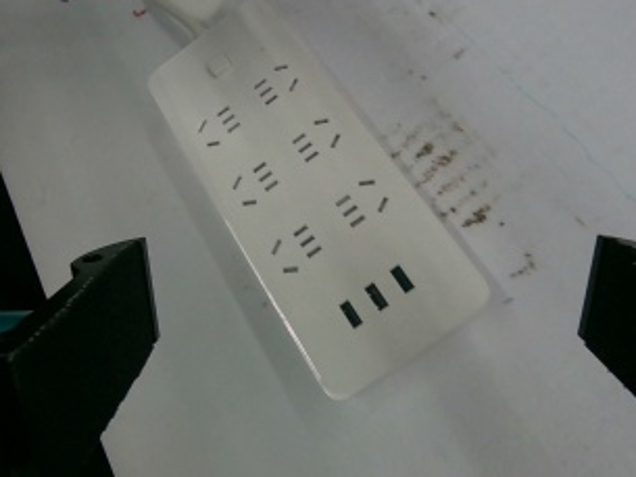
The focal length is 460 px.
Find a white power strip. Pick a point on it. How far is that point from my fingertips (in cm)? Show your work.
Where the fingertips would meet: at (354, 252), depth: about 11.2 cm
White power strip: at (372, 282), depth: about 20.6 cm
Forward = object depth - fingertip depth = 20.6 - 11.2 = 9.4 cm
Right of the fingertips: about 1.6 cm
Down from the fingertips: about 1.9 cm
Straight-line distance = sqrt(forward^2 + right^2 + down^2) = sqrt(9.4^2 + 1.6^2 + 1.9^2) = 9.7 cm
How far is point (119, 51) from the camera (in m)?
0.320
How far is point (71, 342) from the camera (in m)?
0.070
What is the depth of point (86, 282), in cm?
7.6
